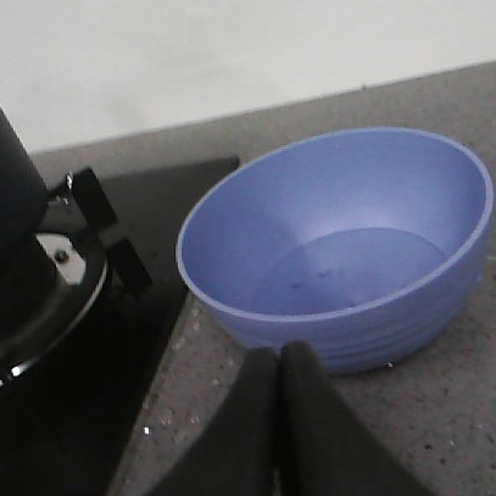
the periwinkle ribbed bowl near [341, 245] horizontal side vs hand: right
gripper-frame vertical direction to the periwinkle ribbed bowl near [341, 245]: down
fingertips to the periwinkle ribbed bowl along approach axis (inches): 8.9
